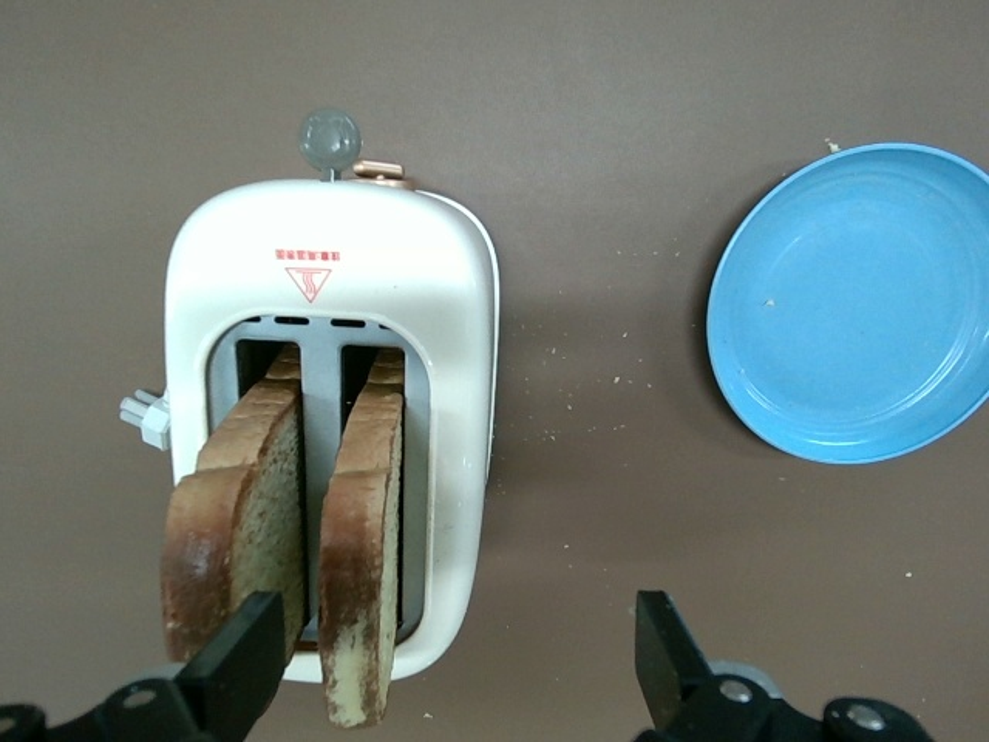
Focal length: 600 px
distance camera the blue plate at column 850, row 305
I need it in millimeters. No need to be exact. Just the number.
Answer:
383
distance camera the toaster at column 334, row 266
I need it in millimeters. No need to be exact. Just the number.
Answer:
222
So if I just push forward from here, do I pass within 40 millimeters of the toaster at column 334, row 266? Write 1 for yes and 0 for no.
Answer:
0
Tell me if the blue plate at column 850, row 305 is further right than the fingers. Write 1 for yes and 0 for no.
Answer:
1
